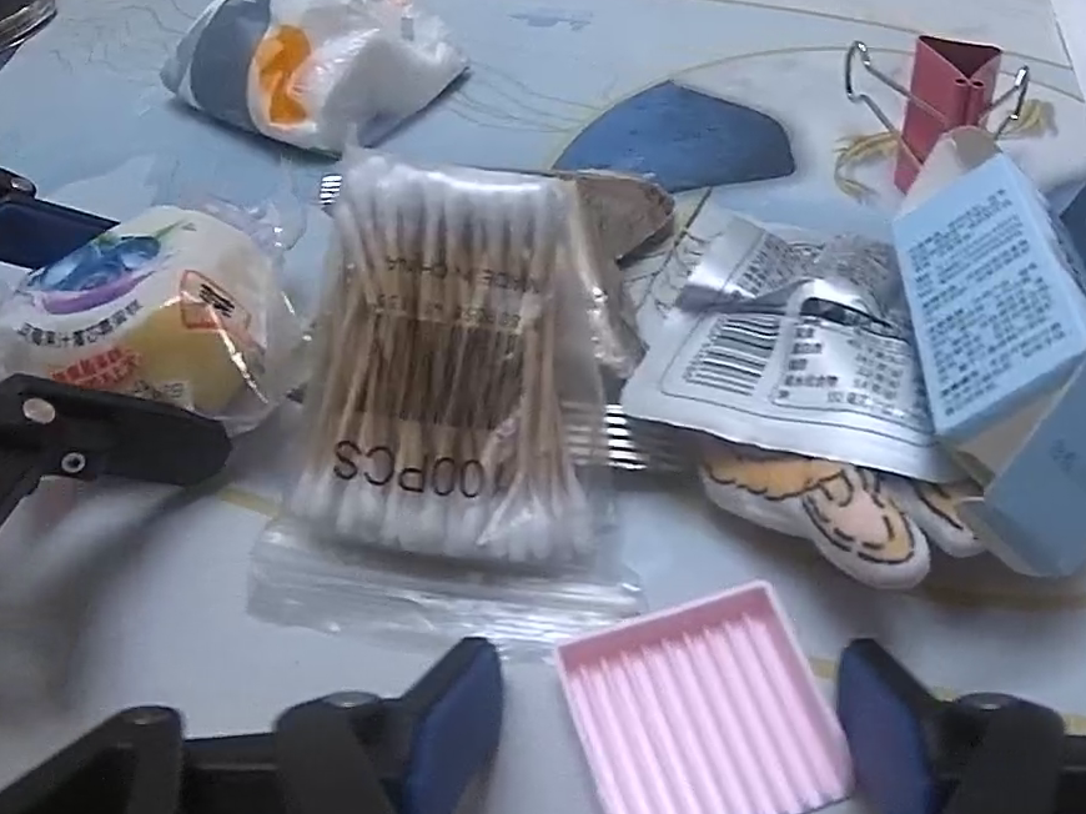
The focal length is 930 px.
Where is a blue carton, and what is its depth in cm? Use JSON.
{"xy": [1019, 342], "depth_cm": 14.8}
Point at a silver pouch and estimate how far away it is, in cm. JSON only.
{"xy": [782, 367], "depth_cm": 18.3}
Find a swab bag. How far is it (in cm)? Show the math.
Position in the image: (445, 367)
Edges: (435, 641), (493, 172)
Apparent span = √((493 − 435)² + (641 − 172)²) = 473 px
Physical span ≈ 9.0 cm
Depth = focal length × physical span ÷ apparent span = 930 × 9.0 ÷ 473 = 17.7 cm
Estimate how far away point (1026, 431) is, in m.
0.145
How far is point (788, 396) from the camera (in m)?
0.178
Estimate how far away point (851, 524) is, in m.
0.158
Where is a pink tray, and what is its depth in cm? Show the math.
Position in the image: (707, 723)
Edges: (586, 763), (816, 685)
Apparent span = √((816 − 586)² + (763 − 685)²) = 243 px
Physical span ≈ 4.4 cm
Depth = focal length × physical span ÷ apparent span = 930 × 4.4 ÷ 243 = 16.8 cm
